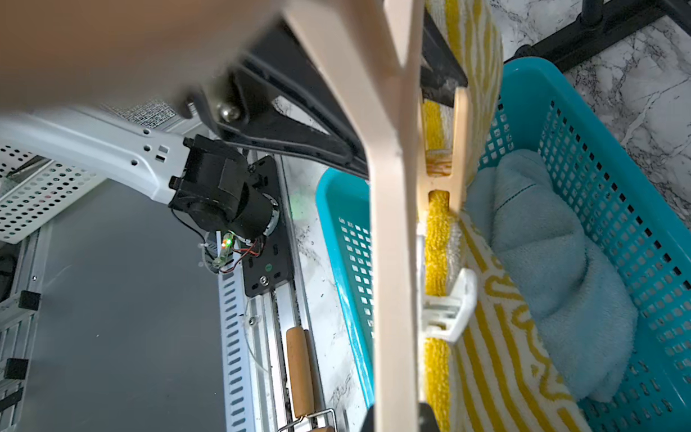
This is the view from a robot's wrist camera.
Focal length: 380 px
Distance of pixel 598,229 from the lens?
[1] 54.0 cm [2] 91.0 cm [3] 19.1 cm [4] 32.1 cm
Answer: [4] 32.1 cm
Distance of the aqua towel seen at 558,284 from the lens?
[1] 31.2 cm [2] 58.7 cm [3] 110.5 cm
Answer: [1] 31.2 cm
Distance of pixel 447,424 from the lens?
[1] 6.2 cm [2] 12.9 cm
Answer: [2] 12.9 cm
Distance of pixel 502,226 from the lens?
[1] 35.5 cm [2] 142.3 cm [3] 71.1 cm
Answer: [1] 35.5 cm
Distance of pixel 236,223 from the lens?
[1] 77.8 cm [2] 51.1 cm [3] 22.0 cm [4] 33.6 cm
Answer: [2] 51.1 cm
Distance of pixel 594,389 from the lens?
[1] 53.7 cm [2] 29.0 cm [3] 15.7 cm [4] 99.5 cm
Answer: [2] 29.0 cm
